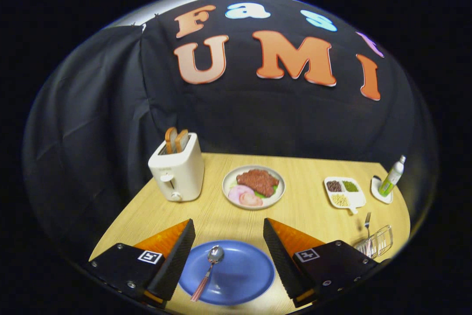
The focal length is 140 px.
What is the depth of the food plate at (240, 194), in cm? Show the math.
Real size ≈ 20.5 cm
Edge pixels: (222, 187), (285, 187)
Size in the image = 285 − 222 = 63 px
Distance from the camera = focal length × real size ÷ size in the image = 140 × 20.5 ÷ 63 = 45.6 cm
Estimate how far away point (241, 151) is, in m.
0.780
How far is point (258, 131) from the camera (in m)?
0.673
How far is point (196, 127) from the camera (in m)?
0.777
